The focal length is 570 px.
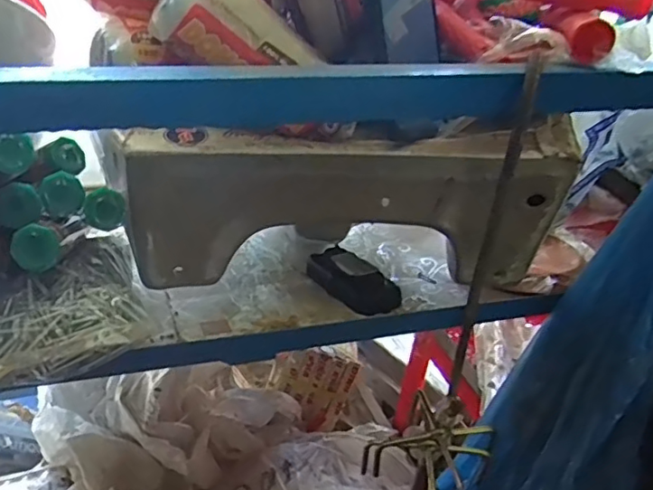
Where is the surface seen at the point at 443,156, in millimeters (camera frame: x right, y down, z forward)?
(83, -63, 434)

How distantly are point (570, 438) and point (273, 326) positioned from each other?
0.287 meters

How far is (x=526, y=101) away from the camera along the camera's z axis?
0.410m

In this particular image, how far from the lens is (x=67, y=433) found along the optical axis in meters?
0.839

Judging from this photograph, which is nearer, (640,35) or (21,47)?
(21,47)

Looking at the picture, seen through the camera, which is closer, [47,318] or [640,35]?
[47,318]

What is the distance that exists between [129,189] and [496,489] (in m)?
0.445

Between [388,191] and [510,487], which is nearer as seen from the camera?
[388,191]

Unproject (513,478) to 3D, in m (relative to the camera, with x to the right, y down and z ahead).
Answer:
(0.178, 0.225, 0.551)

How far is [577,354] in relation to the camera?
51.2 cm

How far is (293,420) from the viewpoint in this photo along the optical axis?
1036 mm

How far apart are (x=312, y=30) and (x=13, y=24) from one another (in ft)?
0.709

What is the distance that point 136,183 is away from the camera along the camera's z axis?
0.409 meters

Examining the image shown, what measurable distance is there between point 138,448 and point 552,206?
73.5 centimetres

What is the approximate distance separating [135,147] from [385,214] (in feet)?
0.651

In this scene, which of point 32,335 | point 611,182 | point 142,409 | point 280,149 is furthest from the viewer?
point 142,409

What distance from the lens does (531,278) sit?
22.11 inches

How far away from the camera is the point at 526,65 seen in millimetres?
417

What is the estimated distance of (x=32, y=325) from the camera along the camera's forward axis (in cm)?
36.2

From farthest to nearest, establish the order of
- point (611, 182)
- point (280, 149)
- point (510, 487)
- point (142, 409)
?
1. point (142, 409)
2. point (611, 182)
3. point (510, 487)
4. point (280, 149)

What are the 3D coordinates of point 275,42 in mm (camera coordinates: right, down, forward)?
(-36, -136, 398)

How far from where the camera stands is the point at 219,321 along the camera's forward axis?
1.638 ft

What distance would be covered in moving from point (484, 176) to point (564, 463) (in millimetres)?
282
